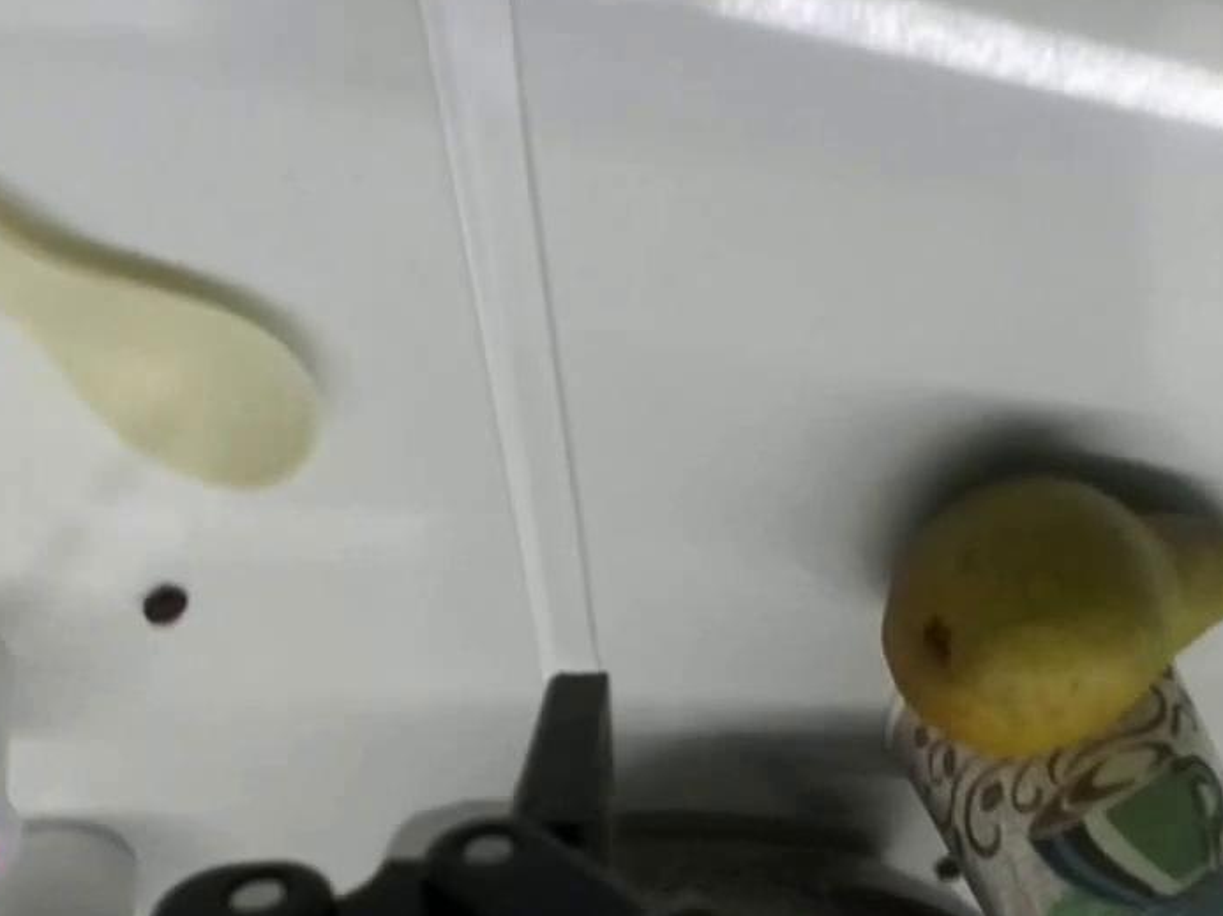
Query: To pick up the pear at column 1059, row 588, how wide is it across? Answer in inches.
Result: Maybe 2.3 inches.
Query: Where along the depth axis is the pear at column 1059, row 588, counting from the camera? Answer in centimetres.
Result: The depth is 28.4 centimetres.
